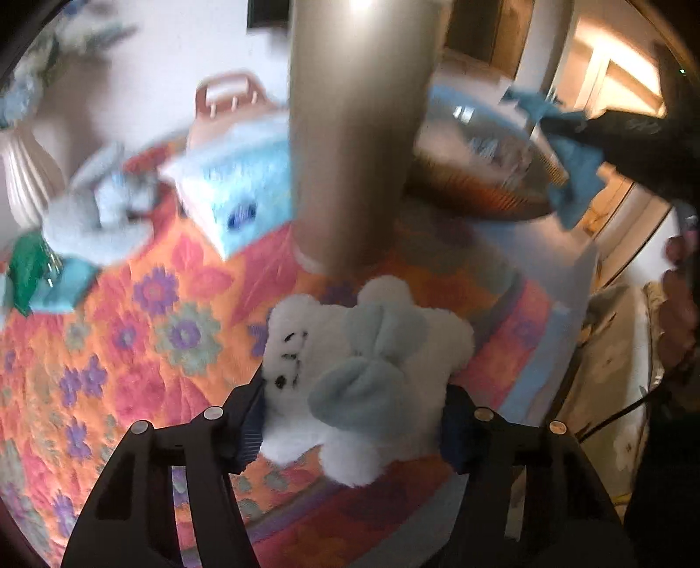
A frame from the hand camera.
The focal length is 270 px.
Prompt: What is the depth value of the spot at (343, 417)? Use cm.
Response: 8.1 cm.

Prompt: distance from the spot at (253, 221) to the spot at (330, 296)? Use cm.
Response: I get 7.2 cm.

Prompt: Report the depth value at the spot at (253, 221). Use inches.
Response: Roughly 6.6 in from the viewpoint.

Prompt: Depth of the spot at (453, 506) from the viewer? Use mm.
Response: The depth is 101 mm.

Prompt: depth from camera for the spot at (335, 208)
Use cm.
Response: It's roughly 13.7 cm from the lens.

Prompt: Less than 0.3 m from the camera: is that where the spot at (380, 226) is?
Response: yes

